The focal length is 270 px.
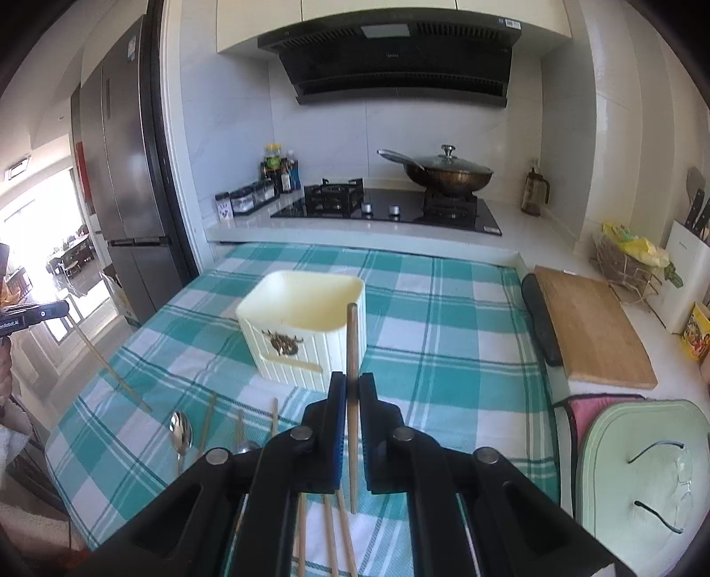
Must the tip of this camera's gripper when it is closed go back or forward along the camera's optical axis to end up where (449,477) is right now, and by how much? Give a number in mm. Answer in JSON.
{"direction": "back", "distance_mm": 69}

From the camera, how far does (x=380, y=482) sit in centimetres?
6.9

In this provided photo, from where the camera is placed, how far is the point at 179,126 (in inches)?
24.53

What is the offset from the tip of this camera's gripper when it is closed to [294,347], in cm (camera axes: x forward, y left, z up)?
(20.9, 7.2, -1.4)

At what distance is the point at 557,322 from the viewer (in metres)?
0.360

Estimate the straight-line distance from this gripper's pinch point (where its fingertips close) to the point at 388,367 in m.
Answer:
0.304

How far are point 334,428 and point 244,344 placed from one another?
0.439 meters

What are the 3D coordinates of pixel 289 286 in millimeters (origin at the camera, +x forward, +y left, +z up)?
(439, 99, 35)

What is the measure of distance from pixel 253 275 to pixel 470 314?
1.750 feet

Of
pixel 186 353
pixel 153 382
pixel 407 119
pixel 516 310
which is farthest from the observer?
pixel 407 119

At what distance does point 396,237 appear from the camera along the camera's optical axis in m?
0.700

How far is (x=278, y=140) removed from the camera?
3.806 feet

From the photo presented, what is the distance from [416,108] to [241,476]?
4.181 feet

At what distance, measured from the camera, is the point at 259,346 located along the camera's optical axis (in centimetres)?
36.3

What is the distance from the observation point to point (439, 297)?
0.560 metres

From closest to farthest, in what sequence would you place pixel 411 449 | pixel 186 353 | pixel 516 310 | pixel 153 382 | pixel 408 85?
1. pixel 411 449
2. pixel 153 382
3. pixel 186 353
4. pixel 516 310
5. pixel 408 85

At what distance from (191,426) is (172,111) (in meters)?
0.921

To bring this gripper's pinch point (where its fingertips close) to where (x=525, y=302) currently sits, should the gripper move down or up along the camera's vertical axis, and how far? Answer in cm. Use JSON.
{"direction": "up", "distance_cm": 4.8}

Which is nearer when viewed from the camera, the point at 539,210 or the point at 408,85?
the point at 408,85

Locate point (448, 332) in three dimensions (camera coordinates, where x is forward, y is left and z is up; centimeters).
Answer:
(47.4, -17.8, -4.6)

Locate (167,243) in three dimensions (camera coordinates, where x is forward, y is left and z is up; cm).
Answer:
(91.9, 75.6, 26.1)

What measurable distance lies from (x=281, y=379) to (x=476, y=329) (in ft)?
1.168

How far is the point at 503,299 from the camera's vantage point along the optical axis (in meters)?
0.534

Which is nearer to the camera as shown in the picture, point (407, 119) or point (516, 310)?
point (516, 310)

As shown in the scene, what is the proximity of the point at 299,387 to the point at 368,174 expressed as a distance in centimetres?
107.4

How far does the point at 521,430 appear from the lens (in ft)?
0.973

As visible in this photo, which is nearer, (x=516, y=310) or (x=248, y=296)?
(x=248, y=296)
